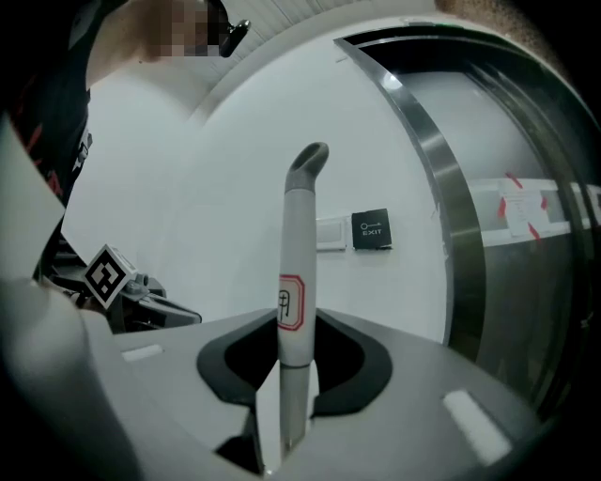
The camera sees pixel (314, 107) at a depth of 18.8 inches.
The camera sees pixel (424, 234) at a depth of 9.8 inches.
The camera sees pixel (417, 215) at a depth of 10.3 inches.
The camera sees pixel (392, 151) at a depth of 12.0 inches.
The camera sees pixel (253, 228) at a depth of 20.3 inches.
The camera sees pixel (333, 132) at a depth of 16.2 inches.
